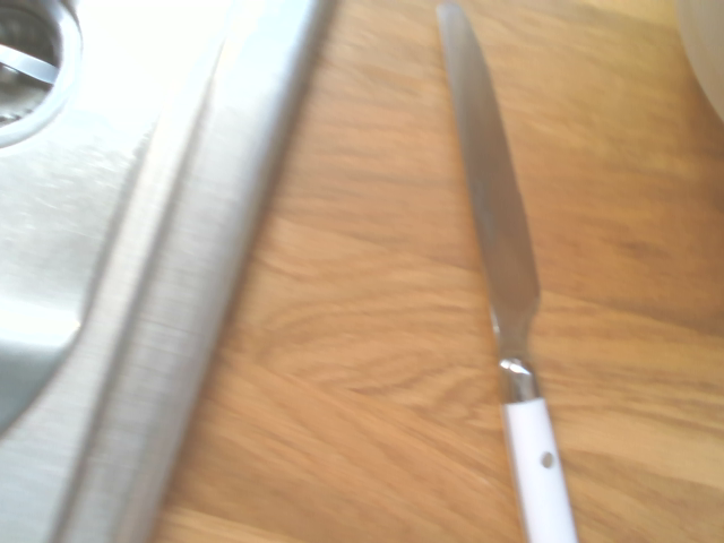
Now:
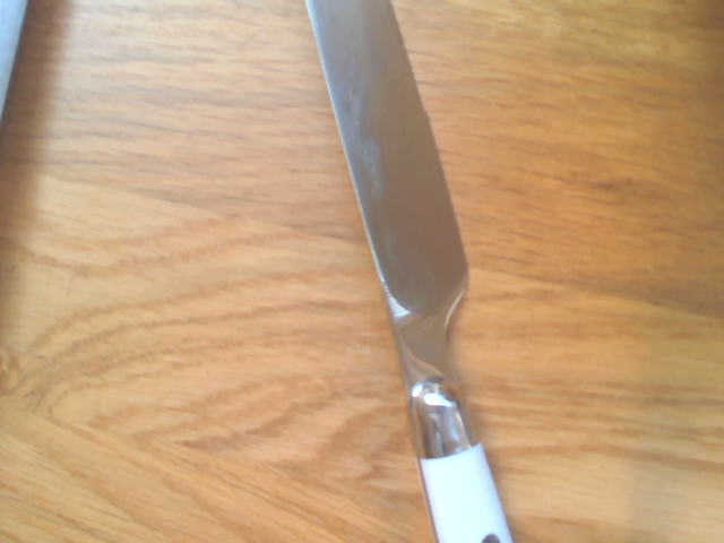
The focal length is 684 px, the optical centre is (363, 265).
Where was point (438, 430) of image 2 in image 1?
[517, 387]
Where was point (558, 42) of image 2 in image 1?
[604, 157]
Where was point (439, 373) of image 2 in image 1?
[521, 353]
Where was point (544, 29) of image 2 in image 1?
[596, 149]
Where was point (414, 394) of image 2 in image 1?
[503, 365]
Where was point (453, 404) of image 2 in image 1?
[528, 372]
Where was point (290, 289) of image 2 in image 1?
[428, 297]
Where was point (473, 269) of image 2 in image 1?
[543, 291]
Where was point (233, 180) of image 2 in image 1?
[397, 228]
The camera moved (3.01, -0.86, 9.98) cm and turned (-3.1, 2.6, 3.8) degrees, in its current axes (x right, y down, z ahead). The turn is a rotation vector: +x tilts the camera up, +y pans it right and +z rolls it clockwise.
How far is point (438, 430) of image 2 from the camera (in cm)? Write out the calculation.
In image 1: (517, 387)
Lens distortion: small
Without the rotation = (517, 387) rotated by (3.1, -2.6, -3.8) degrees = (490, 339)
Parallax in y = 339 - 430 = -91 px
Pixels from centre = 339 - 265 = 74 px
Depth = (focal length * move down - pixels from centre * move ahead) / parallax = (684 * (-0.86) - 74 * 9.98) / (-91) = (-588.24 - 738.52) / (-91) = -1326.76 / (-91) = 14.6 cm
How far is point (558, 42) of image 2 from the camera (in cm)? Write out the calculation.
In image 1: (604, 157)
Lens distortion: small
Without the rotation = (604, 157) rotated by (3.1, -2.6, -3.8) degrees = (563, 106)
Parallax in y = 106 - 42 = 64 px
Pixels from centre = 106 - 265 = -159 px
Depth = (focal length * move down - pixels from centre * move ahead) / parallax = (684 * (-0.86) - (-159) * 9.98) / 64 = (-588.24 - (-1586.82)) / 64 = 998.58 / 64 = 15.6 cm
